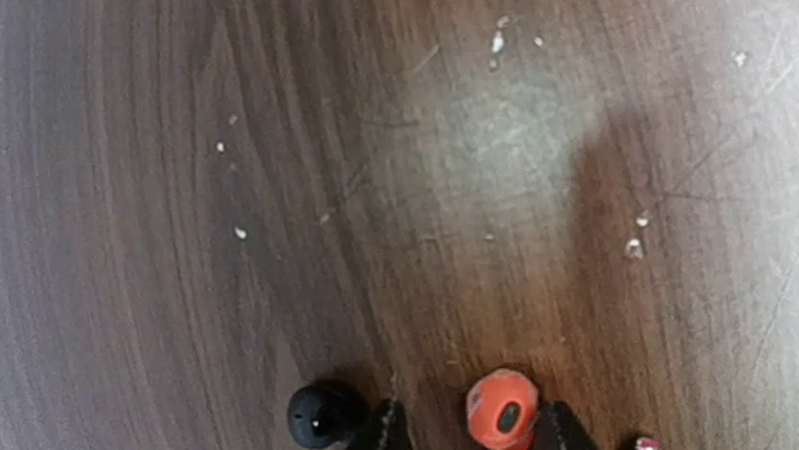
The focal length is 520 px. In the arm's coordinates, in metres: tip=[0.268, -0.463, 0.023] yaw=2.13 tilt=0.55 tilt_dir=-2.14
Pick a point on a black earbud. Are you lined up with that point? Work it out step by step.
Black earbud: pixel (325, 410)
Spot straight below the gripper: (475, 420)
Gap right in the picture ≈ -0.033 m
Gap up in the picture ≈ -0.002 m
Picture right, in the arm's axes = (cos(yaw), sin(yaw)) = (cos(2.13), sin(2.13)) = (-0.531, 0.848)
Picture up, in the arm's axes = (-sin(yaw), cos(yaw)) = (-0.848, -0.531)
Move = gap right × picture right + gap up × picture up = -0.033 × (-0.531, 0.848) + (-0.002) × (-0.848, -0.531) = (0.019, -0.027) m
Goal = tip + move = (0.268, -0.463) + (0.019, -0.027) = (0.287, -0.490) m
Distance to move = √(0.019² + (-0.027)²) = 0.033 m
Lined up (within 0.02 m)? 0.033 ≥ 0.02, so no
